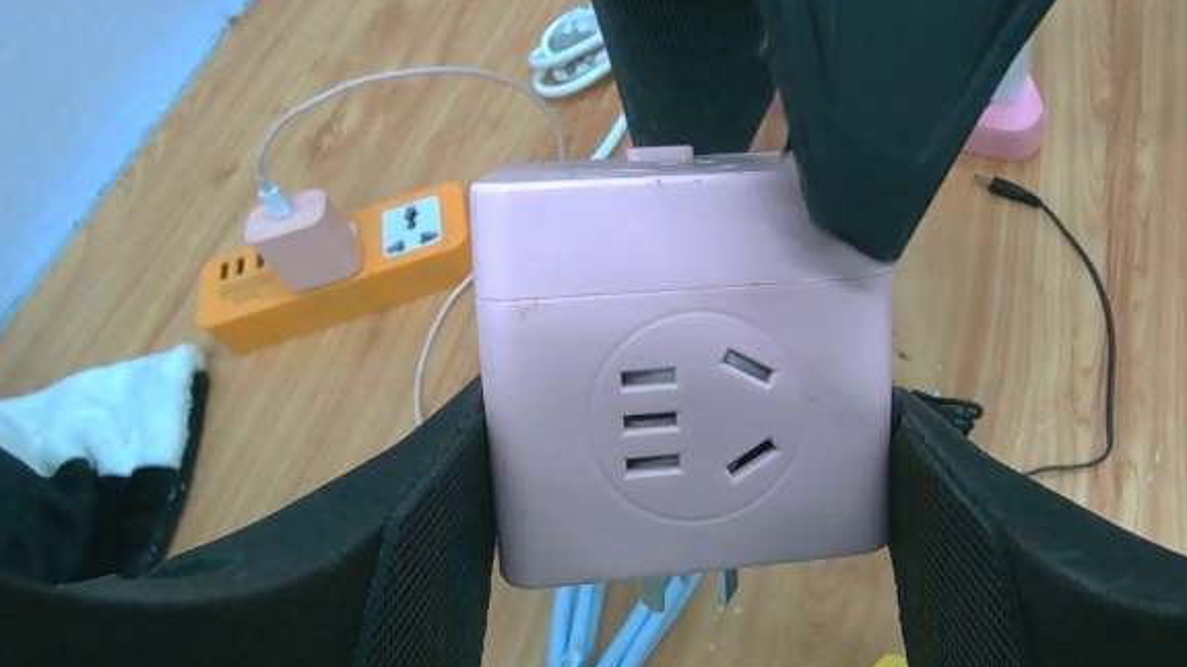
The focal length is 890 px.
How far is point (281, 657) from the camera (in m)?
0.07
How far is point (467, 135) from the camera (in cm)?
56.5
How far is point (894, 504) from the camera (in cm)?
13.1
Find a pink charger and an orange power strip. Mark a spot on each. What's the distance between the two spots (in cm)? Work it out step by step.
Pink charger: pixel (684, 321), depth ≈ 11.9 cm
Orange power strip: pixel (252, 310), depth ≈ 47.8 cm
Gap across the image ≈ 24.3 cm
Depth gap = 47.8 - 11.9 = 35.9 cm
Straight-line distance = √(gap across the image² + depth gap²) = √(24.3² + 35.9²) = 43.4 cm
